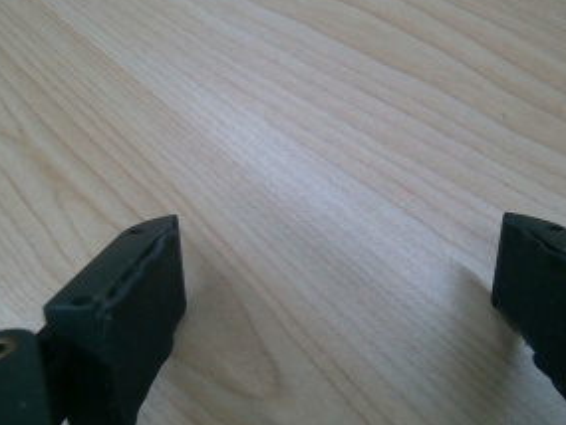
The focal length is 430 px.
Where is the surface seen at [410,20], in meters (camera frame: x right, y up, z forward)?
(0.046, 0.069, 0.152)

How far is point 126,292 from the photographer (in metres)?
0.07

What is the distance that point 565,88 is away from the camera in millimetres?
134

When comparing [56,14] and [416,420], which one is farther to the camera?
[56,14]

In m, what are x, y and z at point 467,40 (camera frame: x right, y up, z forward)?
(0.064, 0.060, 0.146)

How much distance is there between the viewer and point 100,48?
5.88 inches

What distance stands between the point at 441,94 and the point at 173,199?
8.9 cm

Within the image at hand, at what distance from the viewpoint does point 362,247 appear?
0.11m

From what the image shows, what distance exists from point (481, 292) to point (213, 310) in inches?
2.57

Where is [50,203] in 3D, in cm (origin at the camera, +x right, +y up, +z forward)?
(-6.3, 0.2, 12.1)

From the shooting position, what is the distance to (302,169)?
0.404 feet

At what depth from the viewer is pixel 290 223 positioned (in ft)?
0.38

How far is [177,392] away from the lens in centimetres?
9.6

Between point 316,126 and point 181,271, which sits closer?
point 181,271

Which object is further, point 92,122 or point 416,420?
point 92,122

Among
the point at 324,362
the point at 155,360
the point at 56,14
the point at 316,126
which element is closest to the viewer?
the point at 155,360

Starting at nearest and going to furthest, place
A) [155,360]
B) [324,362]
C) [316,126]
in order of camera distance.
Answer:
1. [155,360]
2. [324,362]
3. [316,126]

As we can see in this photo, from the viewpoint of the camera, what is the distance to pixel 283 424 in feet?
0.30

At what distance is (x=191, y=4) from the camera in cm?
15.9

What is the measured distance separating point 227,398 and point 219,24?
123 mm

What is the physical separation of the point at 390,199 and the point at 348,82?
0.04 meters

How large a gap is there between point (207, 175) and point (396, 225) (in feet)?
0.18

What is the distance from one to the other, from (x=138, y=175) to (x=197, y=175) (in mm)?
17
